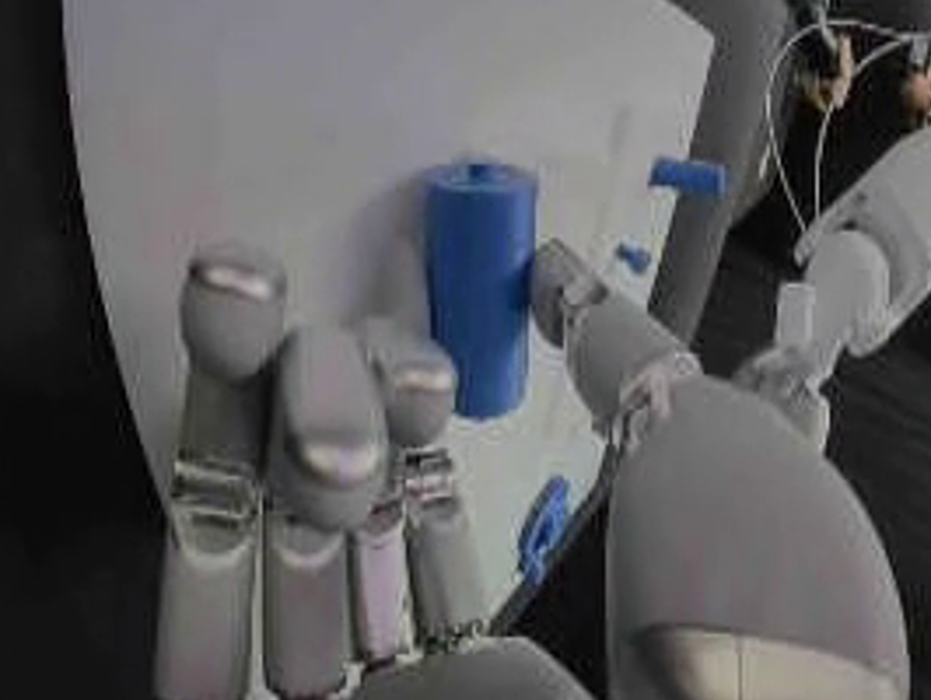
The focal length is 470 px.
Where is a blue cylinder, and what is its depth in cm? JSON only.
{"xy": [481, 215], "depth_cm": 13.3}
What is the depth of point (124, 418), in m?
0.097
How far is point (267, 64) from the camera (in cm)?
9.1
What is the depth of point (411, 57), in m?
0.119
